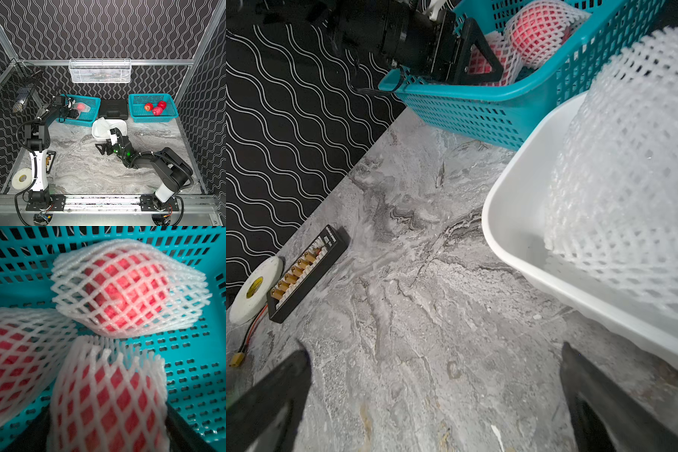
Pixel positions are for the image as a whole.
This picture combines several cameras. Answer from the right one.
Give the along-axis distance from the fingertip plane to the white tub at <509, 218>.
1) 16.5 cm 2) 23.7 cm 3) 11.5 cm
3)
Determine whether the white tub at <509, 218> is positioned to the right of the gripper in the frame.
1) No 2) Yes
2)
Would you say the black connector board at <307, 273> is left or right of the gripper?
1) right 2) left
2)
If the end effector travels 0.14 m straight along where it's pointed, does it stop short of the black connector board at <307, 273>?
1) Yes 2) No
1)
